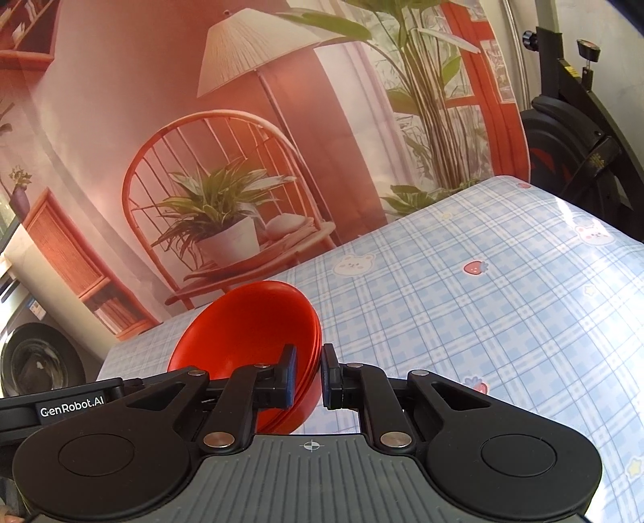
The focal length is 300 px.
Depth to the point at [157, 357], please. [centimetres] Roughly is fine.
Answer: about 48 centimetres
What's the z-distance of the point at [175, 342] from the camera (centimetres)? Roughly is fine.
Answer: about 49 centimetres
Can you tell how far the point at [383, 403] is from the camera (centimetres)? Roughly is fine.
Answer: about 7 centimetres
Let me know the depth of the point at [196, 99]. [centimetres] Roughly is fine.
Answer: about 45 centimetres
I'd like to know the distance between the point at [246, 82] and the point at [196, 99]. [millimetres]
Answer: about 97 millimetres
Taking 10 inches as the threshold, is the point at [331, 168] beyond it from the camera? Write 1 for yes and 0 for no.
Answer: 1
